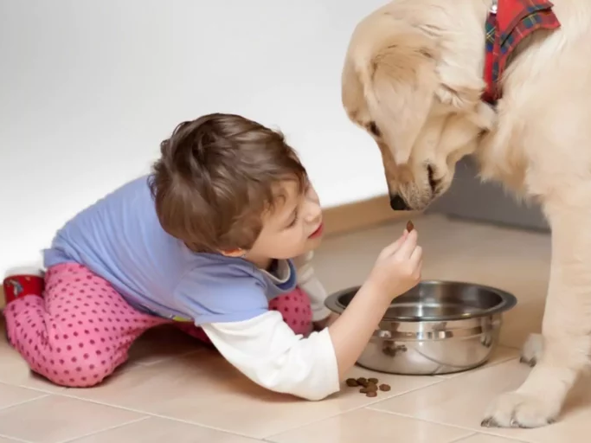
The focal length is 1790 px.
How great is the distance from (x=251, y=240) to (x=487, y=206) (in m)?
3.40

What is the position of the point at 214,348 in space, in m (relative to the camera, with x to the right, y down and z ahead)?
(-0.21, 0.32, 4.59)

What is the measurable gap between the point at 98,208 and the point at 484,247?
7.22 feet

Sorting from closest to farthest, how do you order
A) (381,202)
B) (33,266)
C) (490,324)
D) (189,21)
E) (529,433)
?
(529,433)
(490,324)
(33,266)
(189,21)
(381,202)

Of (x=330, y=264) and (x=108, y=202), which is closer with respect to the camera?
(x=108, y=202)

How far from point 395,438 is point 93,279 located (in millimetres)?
1124

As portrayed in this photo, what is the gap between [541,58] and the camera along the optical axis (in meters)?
3.63

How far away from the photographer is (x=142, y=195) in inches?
173

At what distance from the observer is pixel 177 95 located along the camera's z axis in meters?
5.76

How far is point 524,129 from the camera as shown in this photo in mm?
3645

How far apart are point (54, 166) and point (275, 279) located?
132cm

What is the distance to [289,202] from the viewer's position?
3824mm

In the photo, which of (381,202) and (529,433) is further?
(381,202)

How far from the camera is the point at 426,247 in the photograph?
6.48 m

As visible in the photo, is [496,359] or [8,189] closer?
[496,359]

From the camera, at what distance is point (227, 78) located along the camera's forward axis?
19.6ft

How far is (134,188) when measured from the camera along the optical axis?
448 centimetres

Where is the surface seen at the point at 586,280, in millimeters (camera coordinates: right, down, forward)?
(587, 120, 3617)

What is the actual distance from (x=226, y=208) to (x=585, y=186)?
733 millimetres

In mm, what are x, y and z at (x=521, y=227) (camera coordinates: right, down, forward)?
(867, 22, 6880)

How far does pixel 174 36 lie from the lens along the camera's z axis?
224 inches

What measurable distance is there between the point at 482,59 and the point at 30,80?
1725 millimetres

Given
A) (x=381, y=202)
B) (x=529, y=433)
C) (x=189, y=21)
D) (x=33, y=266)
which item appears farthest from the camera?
(x=381, y=202)
